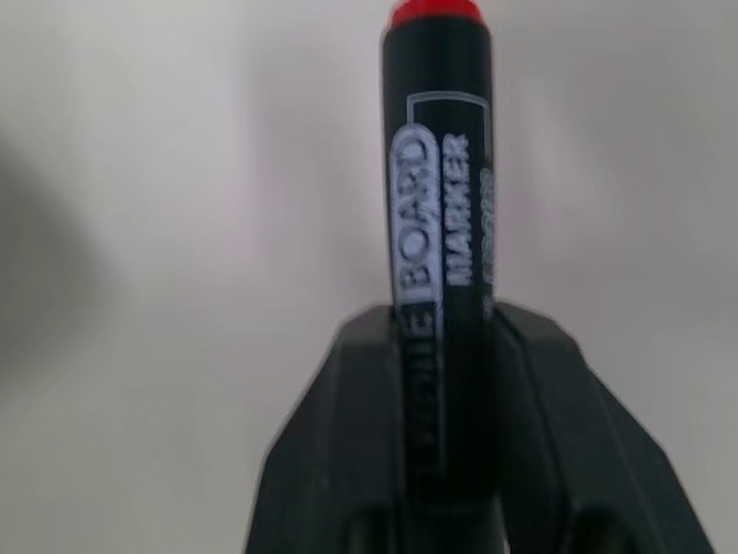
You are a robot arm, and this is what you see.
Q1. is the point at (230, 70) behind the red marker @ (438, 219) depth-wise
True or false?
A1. True

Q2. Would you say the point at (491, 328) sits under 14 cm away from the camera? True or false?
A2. True

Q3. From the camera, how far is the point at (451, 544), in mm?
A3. The point at (451, 544) sits about 82 mm away.

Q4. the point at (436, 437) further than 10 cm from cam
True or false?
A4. False

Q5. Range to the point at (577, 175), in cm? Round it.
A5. The depth is 12 cm.

